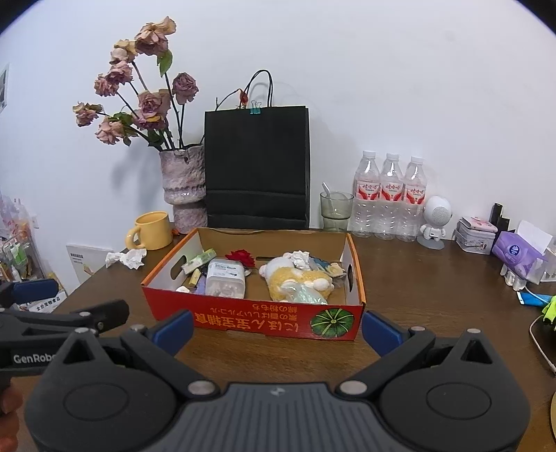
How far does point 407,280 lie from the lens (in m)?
0.483

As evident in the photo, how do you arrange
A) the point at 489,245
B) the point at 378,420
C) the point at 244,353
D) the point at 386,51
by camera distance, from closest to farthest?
the point at 378,420 → the point at 244,353 → the point at 386,51 → the point at 489,245

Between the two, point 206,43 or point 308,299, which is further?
point 206,43

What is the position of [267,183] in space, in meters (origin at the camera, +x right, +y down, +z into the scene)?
(-0.027, -0.156, 0.588)

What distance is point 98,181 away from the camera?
0.820 metres

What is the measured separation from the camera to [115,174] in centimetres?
79.2

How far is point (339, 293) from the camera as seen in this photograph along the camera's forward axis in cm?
45.1

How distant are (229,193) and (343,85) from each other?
40.5cm

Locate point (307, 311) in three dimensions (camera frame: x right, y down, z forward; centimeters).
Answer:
(3.6, 8.0, 33.0)

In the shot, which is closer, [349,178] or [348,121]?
[348,121]

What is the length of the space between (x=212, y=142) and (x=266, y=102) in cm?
18.4

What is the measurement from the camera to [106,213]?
2.895 feet

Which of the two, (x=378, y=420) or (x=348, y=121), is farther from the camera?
(x=348, y=121)

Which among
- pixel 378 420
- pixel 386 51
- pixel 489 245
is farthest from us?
pixel 489 245

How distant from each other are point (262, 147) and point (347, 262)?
1.039ft

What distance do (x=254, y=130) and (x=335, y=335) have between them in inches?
18.25

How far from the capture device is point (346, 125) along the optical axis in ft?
1.940

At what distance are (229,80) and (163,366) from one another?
728 millimetres

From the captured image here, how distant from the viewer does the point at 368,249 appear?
23.81 inches

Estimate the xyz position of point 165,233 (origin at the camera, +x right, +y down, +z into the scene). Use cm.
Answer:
(-29.8, -4.3, 63.2)

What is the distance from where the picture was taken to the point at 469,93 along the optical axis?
45.4 cm

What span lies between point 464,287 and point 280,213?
1.509 feet

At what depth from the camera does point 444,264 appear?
53.6 cm
